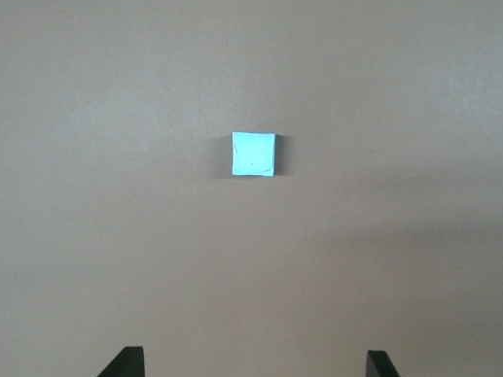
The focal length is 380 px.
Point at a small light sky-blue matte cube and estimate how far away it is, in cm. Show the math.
Pixel: (253, 148)
Opposite edges: (252, 175), (254, 133)
Apparent span = √((254 - 252)² + (175 - 133)²) = 42 px
Real span ≈ 5.9 cm
Distance = focal length × real span / apparent span = 380 × 5.9 / 42 = 53.4 cm
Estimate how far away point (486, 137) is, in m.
0.58
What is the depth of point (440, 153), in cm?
59.1
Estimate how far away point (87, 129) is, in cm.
59.1
